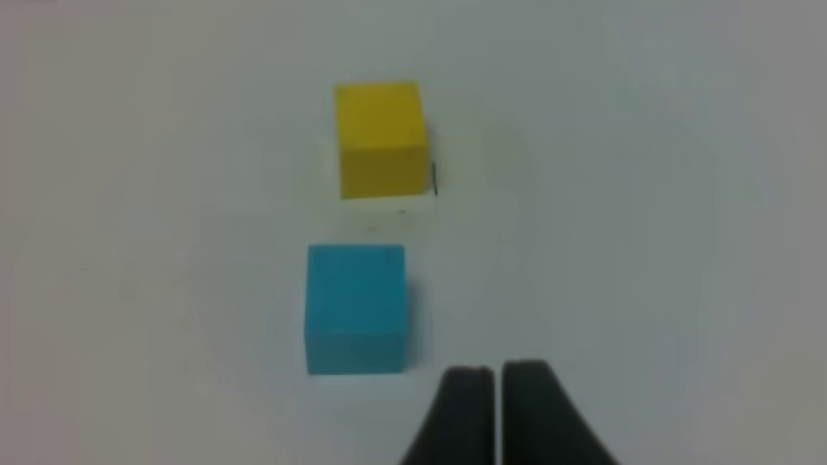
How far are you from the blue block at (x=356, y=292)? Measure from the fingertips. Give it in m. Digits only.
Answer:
0.239
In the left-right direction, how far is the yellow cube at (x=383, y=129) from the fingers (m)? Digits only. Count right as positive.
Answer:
-0.035
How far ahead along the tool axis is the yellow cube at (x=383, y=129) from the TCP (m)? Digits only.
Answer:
0.284
